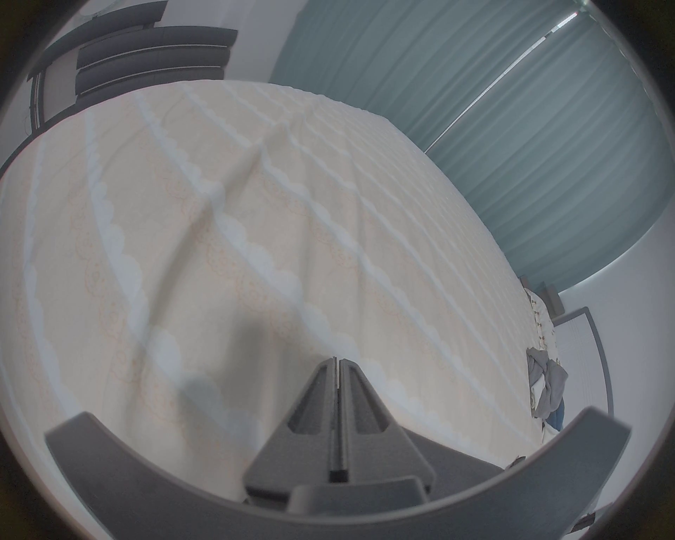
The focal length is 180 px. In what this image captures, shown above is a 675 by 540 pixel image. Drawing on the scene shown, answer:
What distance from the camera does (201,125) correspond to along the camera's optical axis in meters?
0.145

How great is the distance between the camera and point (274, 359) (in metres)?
0.093

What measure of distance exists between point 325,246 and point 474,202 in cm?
145.8

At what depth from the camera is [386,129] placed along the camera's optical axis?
2.007 feet

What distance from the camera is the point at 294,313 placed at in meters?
0.112

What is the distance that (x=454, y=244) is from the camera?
1.085 feet

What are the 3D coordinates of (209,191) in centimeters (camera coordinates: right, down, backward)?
(-9.0, -5.6, -10.7)

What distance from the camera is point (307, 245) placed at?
0.141 m

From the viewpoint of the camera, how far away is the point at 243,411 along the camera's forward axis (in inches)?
2.83

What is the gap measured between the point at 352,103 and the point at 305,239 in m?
1.624

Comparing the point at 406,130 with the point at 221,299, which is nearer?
the point at 221,299

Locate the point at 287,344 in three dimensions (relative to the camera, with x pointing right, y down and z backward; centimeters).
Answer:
(-2.9, 4.4, -10.1)

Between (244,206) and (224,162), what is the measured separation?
6.1 cm

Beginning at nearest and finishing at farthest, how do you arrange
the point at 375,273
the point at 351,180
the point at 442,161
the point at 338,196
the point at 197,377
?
the point at 197,377
the point at 375,273
the point at 338,196
the point at 351,180
the point at 442,161

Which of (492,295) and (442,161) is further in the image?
(442,161)

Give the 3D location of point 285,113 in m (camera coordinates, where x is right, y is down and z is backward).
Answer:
(-0.088, -0.273, -0.248)

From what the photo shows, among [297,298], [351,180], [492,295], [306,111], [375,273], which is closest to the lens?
[297,298]

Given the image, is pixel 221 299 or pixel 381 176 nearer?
pixel 221 299

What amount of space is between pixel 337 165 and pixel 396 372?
0.250 meters

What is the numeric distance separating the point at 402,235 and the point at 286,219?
152 mm

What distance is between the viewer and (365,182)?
0.244m

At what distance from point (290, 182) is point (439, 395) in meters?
0.255

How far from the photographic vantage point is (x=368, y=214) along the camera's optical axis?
20.6 centimetres
